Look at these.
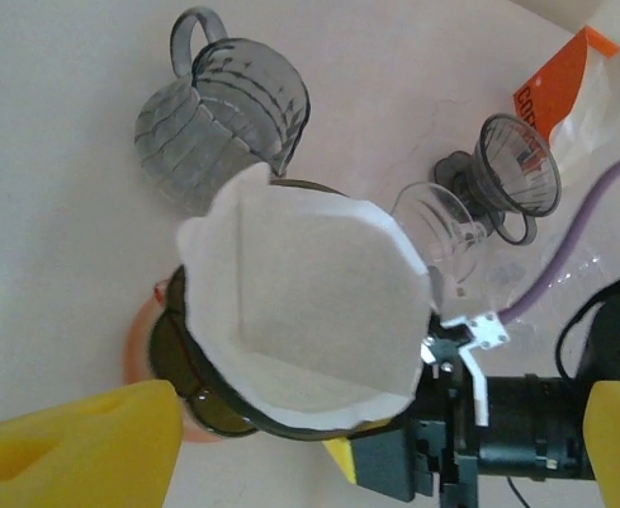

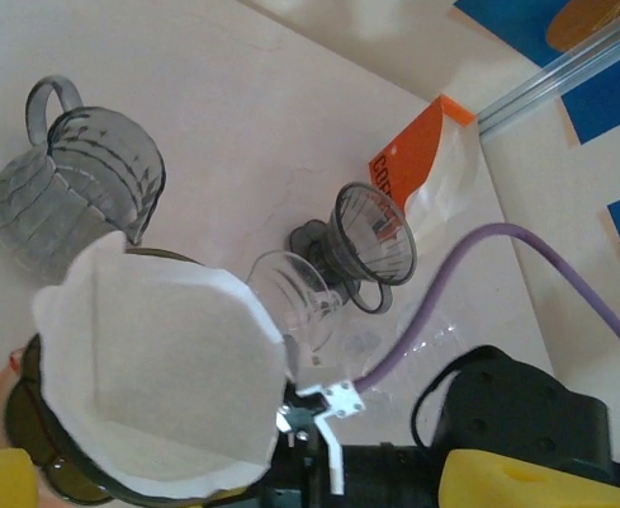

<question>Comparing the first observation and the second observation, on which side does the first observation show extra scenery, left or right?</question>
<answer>Left</answer>
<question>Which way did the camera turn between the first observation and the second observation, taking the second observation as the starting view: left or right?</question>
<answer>Left</answer>
